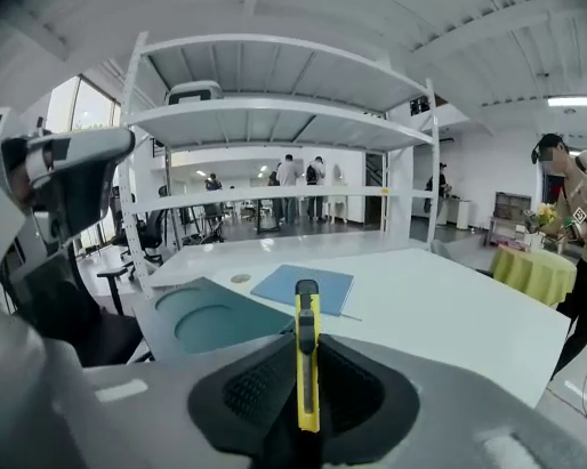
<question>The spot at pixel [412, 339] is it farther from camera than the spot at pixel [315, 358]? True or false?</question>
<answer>True</answer>
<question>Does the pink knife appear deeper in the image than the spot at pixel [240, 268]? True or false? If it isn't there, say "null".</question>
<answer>null</answer>
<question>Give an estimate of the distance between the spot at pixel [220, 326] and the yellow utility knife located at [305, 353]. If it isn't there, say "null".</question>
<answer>Taking depth into account, the spot at pixel [220, 326] and the yellow utility knife located at [305, 353] are 0.138 meters apart.</answer>
